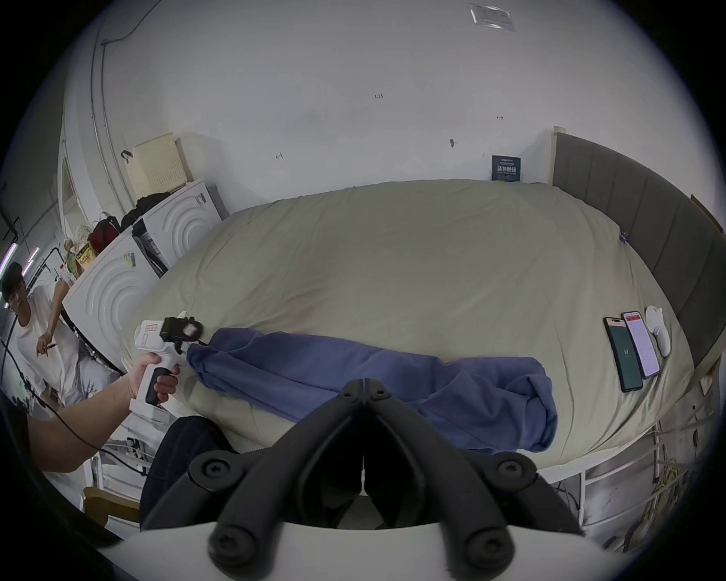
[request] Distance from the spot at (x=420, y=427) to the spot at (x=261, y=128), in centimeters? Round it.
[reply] 150 centimeters
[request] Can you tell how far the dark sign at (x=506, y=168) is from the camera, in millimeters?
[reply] 884 millimeters
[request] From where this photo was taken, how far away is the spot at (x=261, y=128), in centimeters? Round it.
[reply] 96 centimeters
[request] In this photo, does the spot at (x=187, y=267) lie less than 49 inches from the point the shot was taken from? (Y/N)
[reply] Y
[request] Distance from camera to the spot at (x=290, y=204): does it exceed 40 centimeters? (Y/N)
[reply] Y
